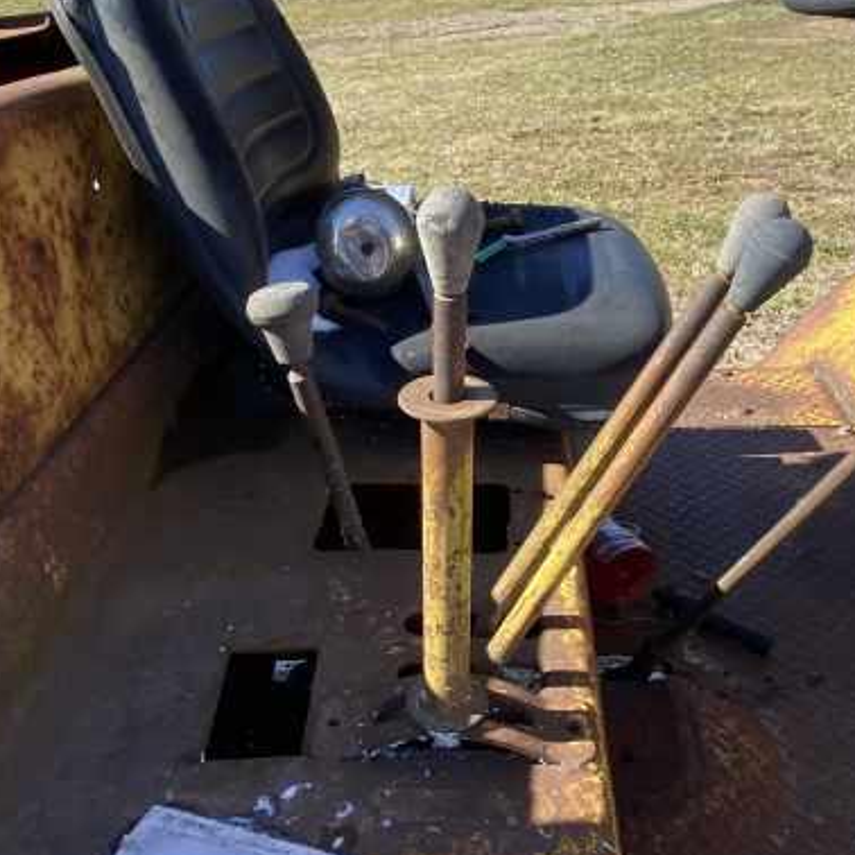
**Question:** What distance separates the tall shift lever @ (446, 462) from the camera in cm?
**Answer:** approx. 102.1cm

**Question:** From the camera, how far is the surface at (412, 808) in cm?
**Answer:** approx. 111.1cm

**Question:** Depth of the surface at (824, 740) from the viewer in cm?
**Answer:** approx. 159.2cm

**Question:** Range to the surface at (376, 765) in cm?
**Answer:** approx. 115.7cm

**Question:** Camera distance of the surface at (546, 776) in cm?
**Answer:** approx. 113.4cm

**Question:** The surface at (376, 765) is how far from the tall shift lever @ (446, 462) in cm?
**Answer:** approx. 29.9cm

